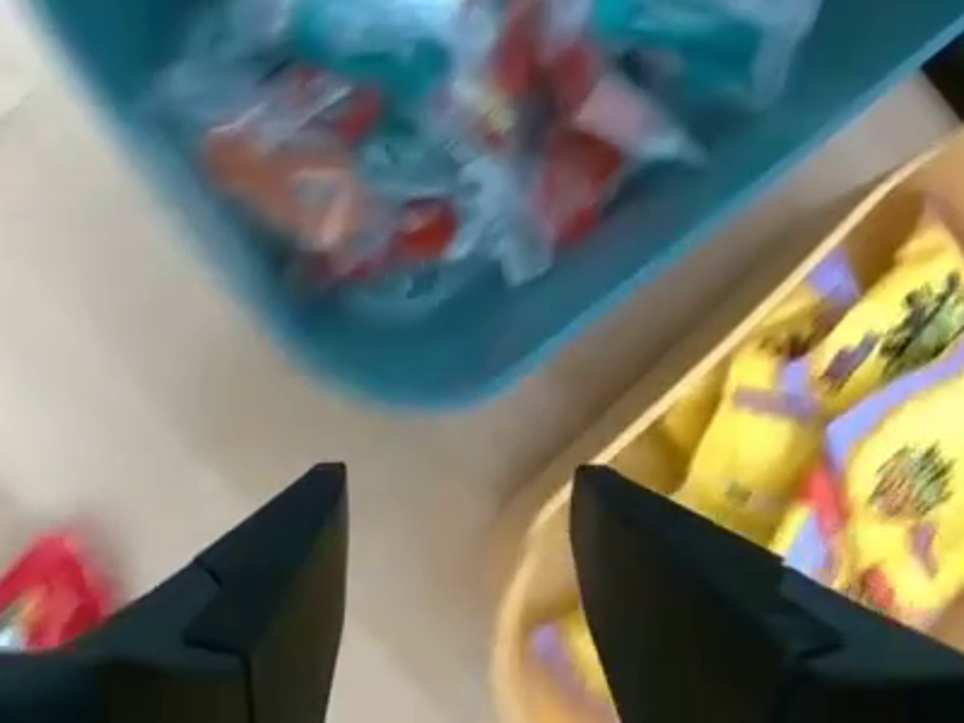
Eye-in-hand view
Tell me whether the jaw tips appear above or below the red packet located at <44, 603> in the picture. Above.
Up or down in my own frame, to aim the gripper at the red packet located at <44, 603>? Down.
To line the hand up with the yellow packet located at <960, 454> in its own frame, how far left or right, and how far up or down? Right by 5.7 inches / down by 1.8 inches.
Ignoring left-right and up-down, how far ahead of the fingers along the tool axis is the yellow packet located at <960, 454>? 3.6 inches.
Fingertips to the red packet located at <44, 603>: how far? 6.3 inches.
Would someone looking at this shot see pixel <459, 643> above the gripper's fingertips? No.
